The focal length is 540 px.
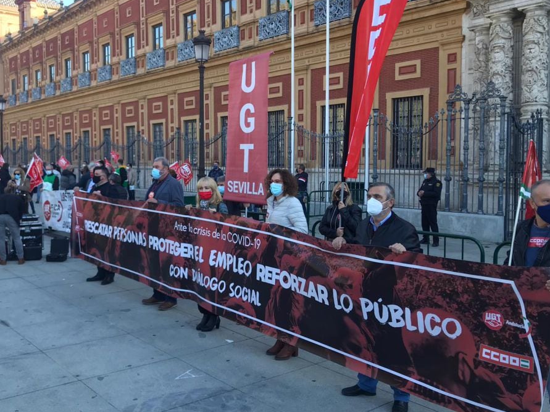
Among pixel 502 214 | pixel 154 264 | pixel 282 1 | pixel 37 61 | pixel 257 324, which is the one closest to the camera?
pixel 257 324

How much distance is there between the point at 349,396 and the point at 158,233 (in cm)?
336

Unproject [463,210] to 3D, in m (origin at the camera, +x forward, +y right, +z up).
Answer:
(12.34, 4.20, -0.10)

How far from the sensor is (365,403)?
14.4 feet

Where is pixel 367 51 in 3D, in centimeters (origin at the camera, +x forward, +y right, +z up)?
(546, 92, 155)

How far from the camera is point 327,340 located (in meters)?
4.53

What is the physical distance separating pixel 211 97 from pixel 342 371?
18753 millimetres

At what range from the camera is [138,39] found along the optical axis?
2664 centimetres

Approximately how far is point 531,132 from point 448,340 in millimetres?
9006

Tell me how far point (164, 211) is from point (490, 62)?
959cm

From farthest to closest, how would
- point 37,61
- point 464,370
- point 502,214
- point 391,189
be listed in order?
1. point 37,61
2. point 502,214
3. point 391,189
4. point 464,370

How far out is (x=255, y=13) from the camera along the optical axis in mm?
20118

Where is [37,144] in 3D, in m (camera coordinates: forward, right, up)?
(34.43, -15.26, 3.95)

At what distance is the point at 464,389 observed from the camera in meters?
3.59

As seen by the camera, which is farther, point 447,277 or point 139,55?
point 139,55

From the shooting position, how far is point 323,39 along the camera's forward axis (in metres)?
17.5

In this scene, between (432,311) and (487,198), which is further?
(487,198)

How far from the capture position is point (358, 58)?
5490mm

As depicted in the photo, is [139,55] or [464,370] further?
[139,55]

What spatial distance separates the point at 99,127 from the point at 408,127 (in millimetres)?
20138

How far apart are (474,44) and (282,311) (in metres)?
11.4

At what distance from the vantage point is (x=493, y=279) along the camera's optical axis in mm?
3448

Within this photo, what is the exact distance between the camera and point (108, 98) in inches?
1151
